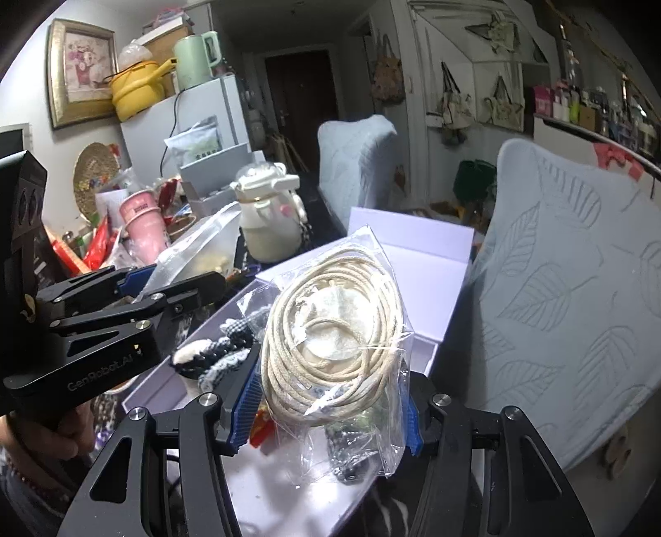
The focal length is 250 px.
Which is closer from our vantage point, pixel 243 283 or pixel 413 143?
pixel 243 283

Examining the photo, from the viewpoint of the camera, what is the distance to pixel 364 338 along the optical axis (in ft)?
0.339

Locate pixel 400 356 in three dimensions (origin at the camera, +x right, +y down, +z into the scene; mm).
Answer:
(30, 30, 98)

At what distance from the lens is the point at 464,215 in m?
1.750

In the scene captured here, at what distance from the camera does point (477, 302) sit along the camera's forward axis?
39.5cm

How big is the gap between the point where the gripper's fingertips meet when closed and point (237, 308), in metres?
0.193

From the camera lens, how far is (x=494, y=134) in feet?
4.717

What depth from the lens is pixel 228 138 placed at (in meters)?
0.804

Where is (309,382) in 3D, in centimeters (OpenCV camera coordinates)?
(-0.7, 4.1, 9.8)

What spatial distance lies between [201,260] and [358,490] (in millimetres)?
208

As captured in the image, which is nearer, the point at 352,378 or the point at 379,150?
the point at 352,378

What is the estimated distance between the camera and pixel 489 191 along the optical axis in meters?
1.462

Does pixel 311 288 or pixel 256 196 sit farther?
pixel 256 196

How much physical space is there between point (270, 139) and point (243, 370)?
127.9 centimetres

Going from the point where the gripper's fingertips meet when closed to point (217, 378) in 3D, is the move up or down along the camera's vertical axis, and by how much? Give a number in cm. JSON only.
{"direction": "down", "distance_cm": 4.8}

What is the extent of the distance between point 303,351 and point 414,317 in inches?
5.99

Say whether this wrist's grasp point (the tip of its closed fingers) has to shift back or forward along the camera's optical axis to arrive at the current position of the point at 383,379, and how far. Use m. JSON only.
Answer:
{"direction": "back", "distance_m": 0.034}

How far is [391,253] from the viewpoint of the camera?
1.250ft

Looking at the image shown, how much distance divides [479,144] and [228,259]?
2.223 meters

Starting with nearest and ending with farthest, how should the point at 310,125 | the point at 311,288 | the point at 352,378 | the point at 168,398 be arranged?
the point at 352,378 < the point at 311,288 < the point at 168,398 < the point at 310,125

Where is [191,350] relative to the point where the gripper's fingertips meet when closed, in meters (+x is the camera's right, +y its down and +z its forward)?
(-0.131, 0.030, 0.087)

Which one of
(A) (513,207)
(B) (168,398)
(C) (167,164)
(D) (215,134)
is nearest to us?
(B) (168,398)

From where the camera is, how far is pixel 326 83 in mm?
2804

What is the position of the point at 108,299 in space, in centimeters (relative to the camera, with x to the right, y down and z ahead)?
(-14.9, 1.2, 12.7)

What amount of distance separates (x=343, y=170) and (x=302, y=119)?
3.263 m

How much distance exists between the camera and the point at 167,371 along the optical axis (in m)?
0.220

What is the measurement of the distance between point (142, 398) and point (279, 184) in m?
0.339
